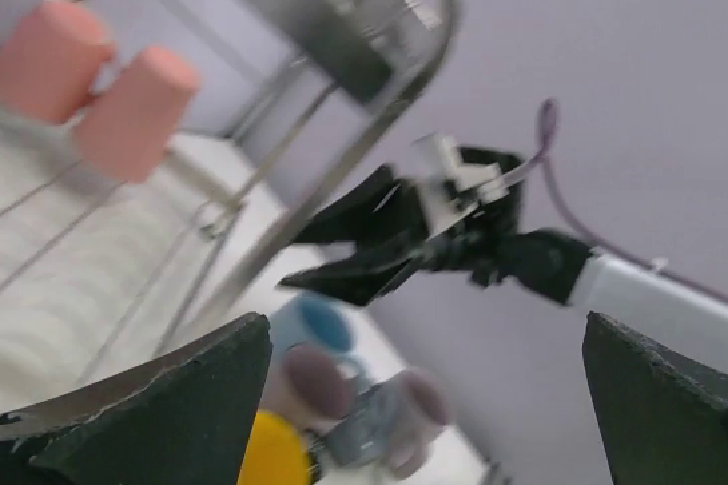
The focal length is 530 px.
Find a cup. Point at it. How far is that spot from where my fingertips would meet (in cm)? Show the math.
Where the fingertips would meet: pixel (428, 322), depth ≈ 14.9 cm
Cup: pixel (55, 54), depth ≈ 48.1 cm
Forward = object depth - fingertip depth = 48.1 - 14.9 = 33.2 cm
Right of the fingertips ≈ -34.6 cm
Down from the fingertips ≈ -20.9 cm
Distance = sqrt(forward^2 + right^2 + down^2) = sqrt(33.2^2 + (-34.6)^2 + (-20.9)^2) = 52.3 cm
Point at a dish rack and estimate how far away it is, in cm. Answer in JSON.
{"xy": [104, 261], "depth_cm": 52.8}
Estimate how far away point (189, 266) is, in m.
0.62
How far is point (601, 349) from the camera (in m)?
0.13
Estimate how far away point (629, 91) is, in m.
0.74
